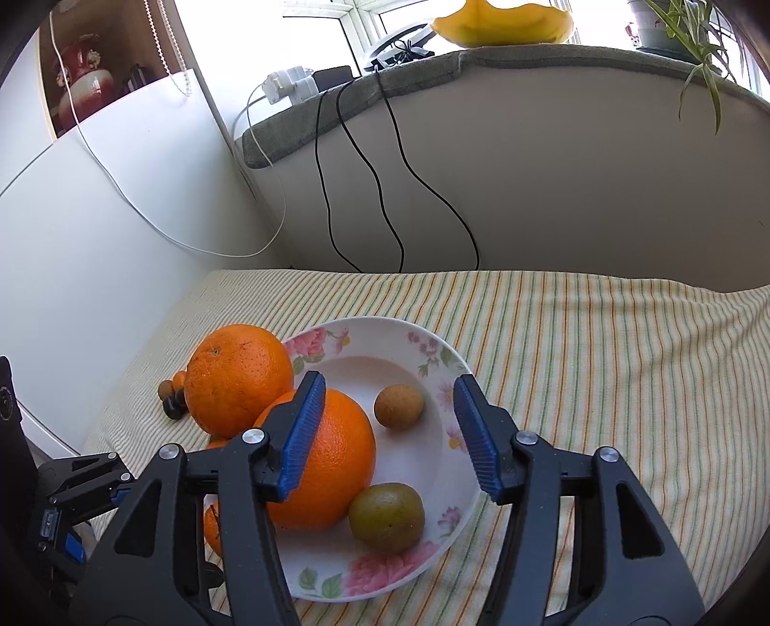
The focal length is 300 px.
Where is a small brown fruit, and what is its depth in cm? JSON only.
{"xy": [400, 404], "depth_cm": 15.2}
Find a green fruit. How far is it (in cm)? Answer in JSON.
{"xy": [387, 517], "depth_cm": 9.5}
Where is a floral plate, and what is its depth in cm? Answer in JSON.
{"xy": [365, 337], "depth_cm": 20.0}
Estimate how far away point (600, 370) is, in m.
0.147
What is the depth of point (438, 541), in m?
0.091
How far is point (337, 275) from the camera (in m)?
0.317
